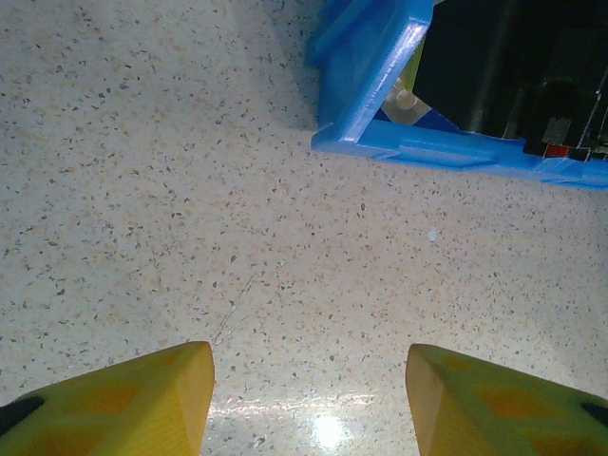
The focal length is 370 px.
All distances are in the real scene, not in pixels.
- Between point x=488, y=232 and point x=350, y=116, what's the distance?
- 19.0 cm
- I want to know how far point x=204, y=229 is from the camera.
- 21.8 cm
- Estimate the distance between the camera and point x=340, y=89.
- 20.1 cm
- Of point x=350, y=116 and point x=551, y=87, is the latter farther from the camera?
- No
